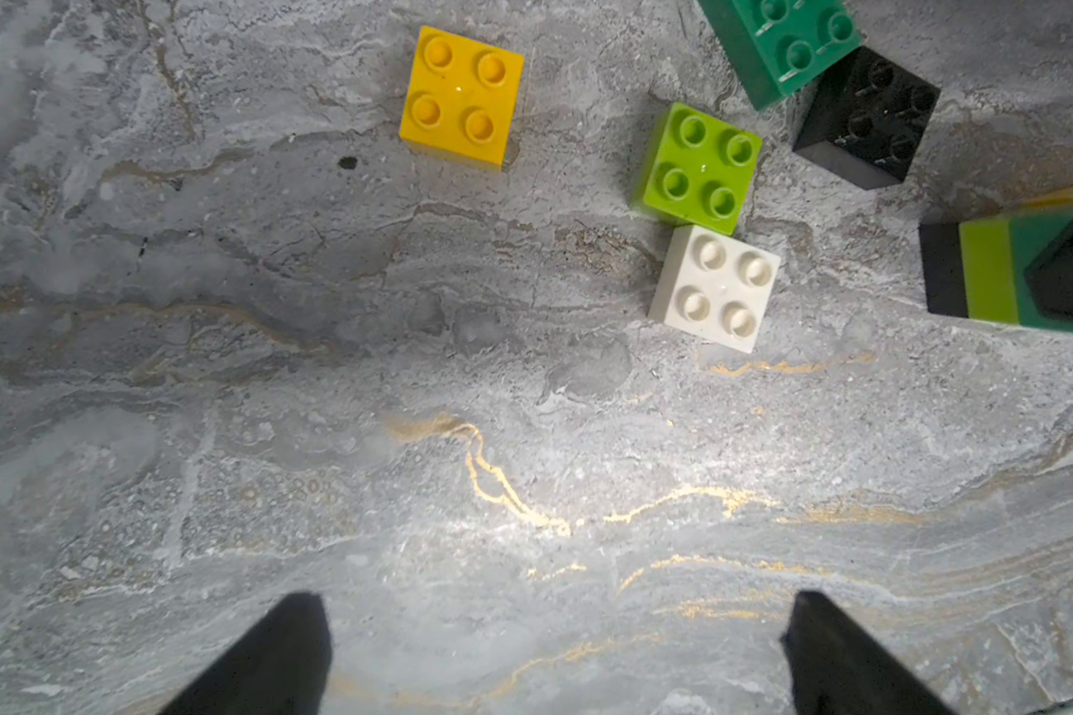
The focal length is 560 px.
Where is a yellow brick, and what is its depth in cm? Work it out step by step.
Pixel: (462, 96)
Edge pixels: (409, 85), (513, 110)
Span in pixels = √((513 − 409)² + (110 − 85)²) = 107 px
True span ≈ 3.1 cm
Distance = focal length × true span ÷ span in pixels = 560 × 3.1 ÷ 107 = 16.2 cm
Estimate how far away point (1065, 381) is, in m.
0.219
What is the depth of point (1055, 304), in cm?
17.2
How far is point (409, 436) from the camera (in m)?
0.193
